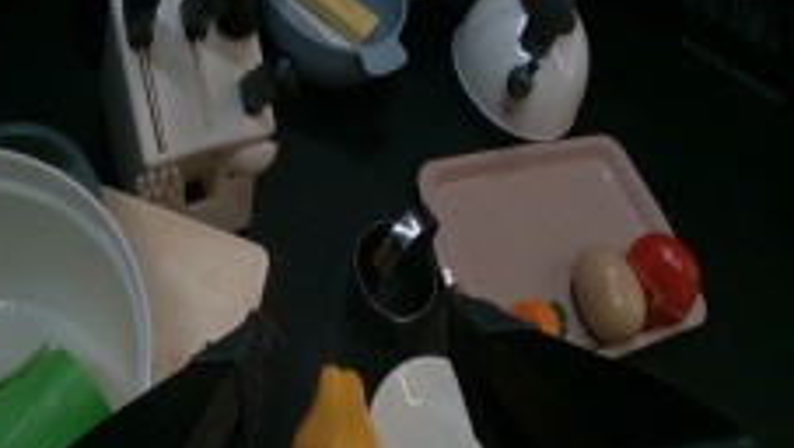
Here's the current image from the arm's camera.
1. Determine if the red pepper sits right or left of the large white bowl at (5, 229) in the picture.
right
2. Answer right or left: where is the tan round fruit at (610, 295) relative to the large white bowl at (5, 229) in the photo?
right
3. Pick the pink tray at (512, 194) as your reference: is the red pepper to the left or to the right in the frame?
right
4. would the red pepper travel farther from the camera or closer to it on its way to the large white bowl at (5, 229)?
closer
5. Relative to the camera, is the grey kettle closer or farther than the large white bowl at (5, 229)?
farther
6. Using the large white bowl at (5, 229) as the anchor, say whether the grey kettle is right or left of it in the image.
right
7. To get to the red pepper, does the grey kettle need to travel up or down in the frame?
down
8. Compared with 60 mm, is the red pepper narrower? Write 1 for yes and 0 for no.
1
